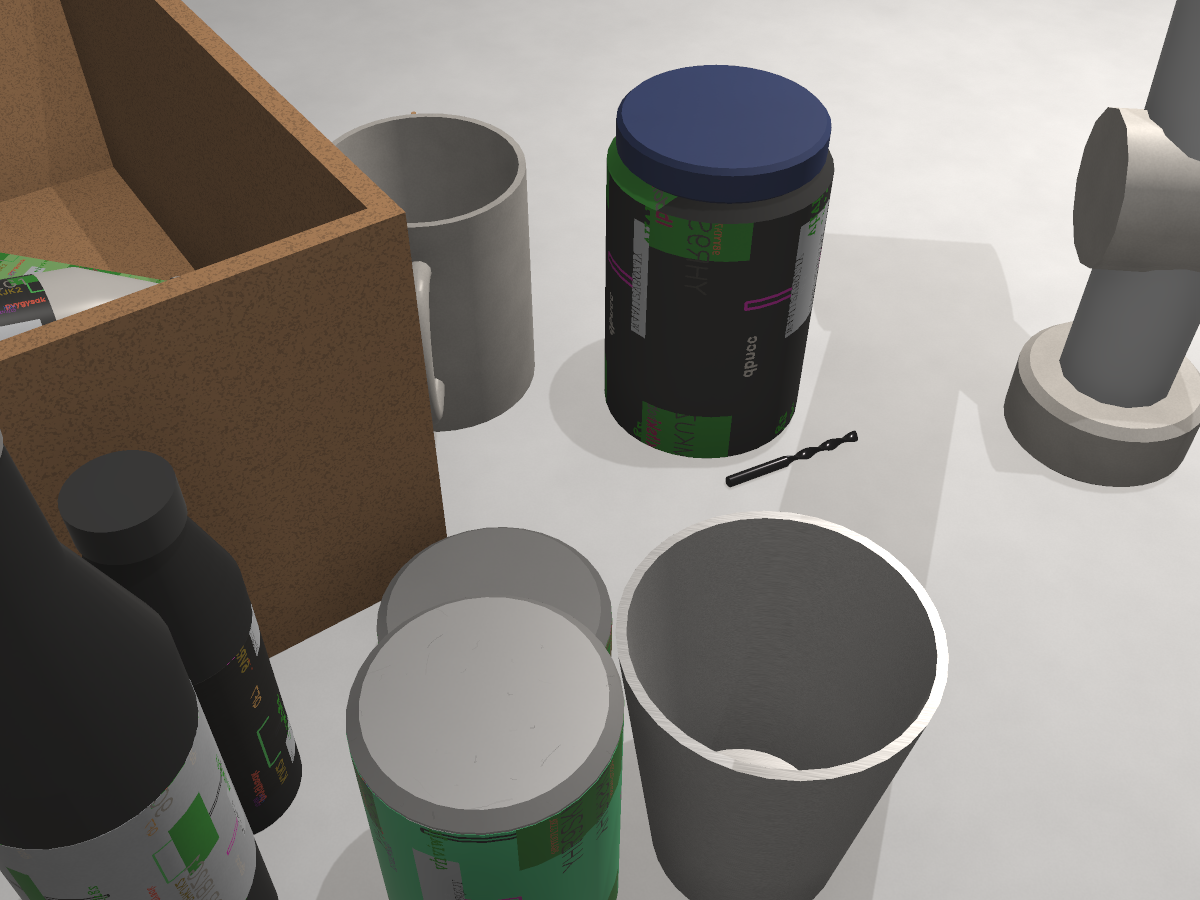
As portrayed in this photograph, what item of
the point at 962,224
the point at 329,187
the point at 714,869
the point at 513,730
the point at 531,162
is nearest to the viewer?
the point at 513,730

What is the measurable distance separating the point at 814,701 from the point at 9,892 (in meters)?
0.27

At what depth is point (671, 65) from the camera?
2.619ft

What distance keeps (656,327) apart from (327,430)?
146mm

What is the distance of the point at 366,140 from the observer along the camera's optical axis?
1.729 ft

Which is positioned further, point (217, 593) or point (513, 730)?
point (217, 593)

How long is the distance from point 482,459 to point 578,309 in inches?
4.55

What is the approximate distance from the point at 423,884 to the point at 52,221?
0.49m

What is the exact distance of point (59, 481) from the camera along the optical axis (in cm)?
35.5

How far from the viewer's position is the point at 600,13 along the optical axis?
33.58 inches

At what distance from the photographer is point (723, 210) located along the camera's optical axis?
44.2 centimetres

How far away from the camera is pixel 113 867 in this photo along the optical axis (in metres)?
0.29

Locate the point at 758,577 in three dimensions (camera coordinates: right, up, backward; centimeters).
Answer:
(5.0, -4.0, -37.6)

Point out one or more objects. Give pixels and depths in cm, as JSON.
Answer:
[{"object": "jar", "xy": [712, 256], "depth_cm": 45.2}]

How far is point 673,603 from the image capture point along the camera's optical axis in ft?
1.21

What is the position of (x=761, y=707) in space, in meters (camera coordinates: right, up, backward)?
(0.055, -0.088, -0.413)

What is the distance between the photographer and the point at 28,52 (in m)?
0.64

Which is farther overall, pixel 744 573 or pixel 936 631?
pixel 744 573
